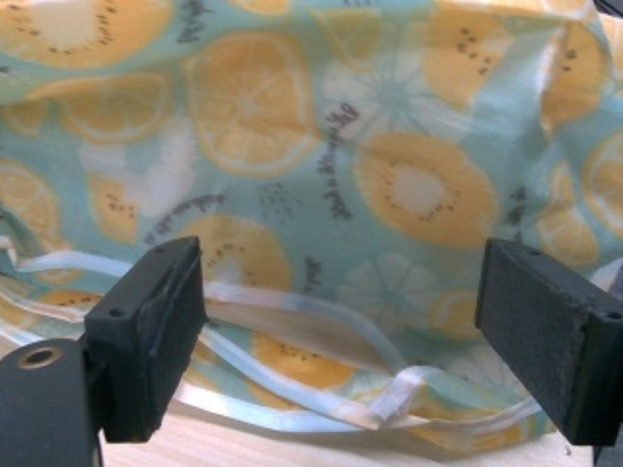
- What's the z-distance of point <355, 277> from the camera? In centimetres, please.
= 14.2
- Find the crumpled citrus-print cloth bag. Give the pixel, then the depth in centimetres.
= <308, 166>, 12.7 cm
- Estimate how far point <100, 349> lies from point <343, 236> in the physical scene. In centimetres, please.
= 8.3
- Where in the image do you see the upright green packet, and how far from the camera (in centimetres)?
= no upright green packet in view
